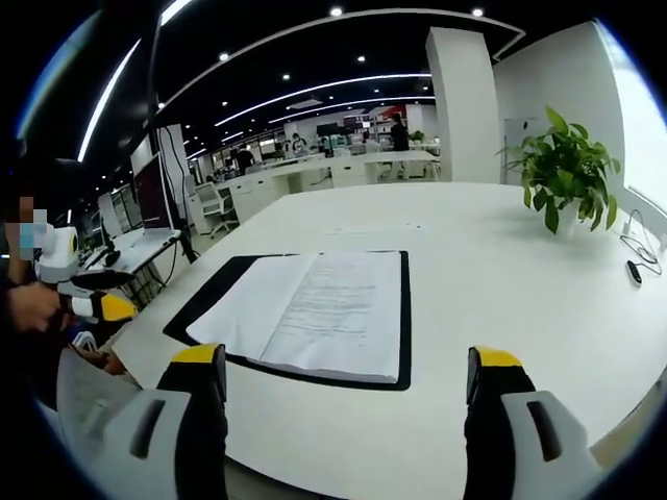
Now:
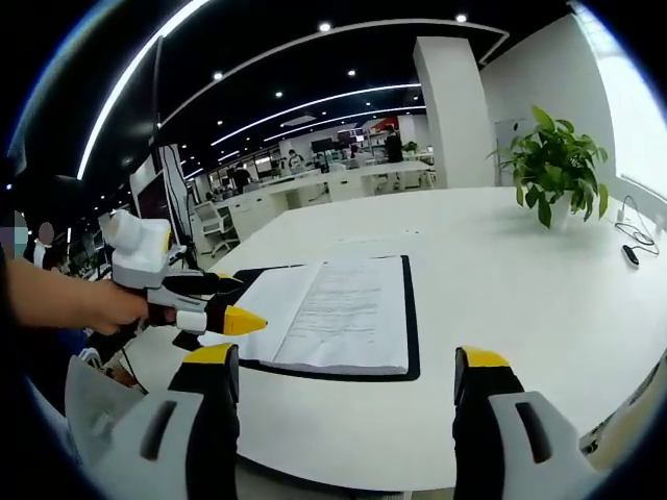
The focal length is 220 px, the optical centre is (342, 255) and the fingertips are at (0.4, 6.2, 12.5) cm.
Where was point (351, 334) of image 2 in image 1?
[341, 336]
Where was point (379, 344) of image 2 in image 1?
[370, 348]
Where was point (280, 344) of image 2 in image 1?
[268, 341]
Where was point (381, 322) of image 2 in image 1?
[374, 324]
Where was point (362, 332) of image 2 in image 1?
[352, 334]
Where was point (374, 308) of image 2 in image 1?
[367, 308]
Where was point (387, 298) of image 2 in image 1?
[381, 297]
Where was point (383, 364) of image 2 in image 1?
[371, 372]
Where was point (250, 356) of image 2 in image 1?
[237, 352]
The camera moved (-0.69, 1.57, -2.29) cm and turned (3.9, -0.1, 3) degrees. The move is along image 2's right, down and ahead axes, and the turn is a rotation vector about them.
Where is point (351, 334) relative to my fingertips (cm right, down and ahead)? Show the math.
Match in image 1: (341, 336)
Lens distortion: small
With the camera's turn undone = (341, 336) rotated by (-3.9, 0.1, -3) degrees = (346, 353)
Shift in y = 353 - 334 = 19 px
Pixels from centre = 353 - 255 = 98 px
Depth = (focal length * move down - pixels from centre * move ahead) / shift = (220 * 1.57 - 98 * (-2.29)) / 19 = (345.4 - (-224.42)) / 19 = 569.82 / 19 = 30.0 cm
Right of the camera ≈ 1.3 cm
Down from the camera ≈ 11.3 cm
From the fingertips = (right, down, depth) - fingertips = (1.3, 11.3, 30.0) - (0.4, 6.2, 12.5) = (0.9, 5.1, 17.5) cm
Between the fingers? no
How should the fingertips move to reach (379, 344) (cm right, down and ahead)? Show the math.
Match in image 1: (370, 348)
Lens distortion: small
With the camera's turn undone = (370, 348) rotated by (-3.9, 0.1, -3) degrees = (377, 365)
Shift in y = 365 - 344 = 21 px
Pixels from centre = 365 - 255 = 110 px
Depth = (focal length * move down - pixels from centre * move ahead) / shift = (220 * 1.57 - 110 * (-2.29)) / 21 = (345.4 - (-251.9)) / 21 = 597.3 / 21 = 28.4 cm
Right of the camera ≈ 5.2 cm
Down from the camera ≈ 12.3 cm
From the fingertips = (right, down, depth) - fingertips = (5.2, 12.3, 28.4) - (0.4, 6.2, 12.5) = (4.8, 6.1, 15.9) cm
Between the fingers? no
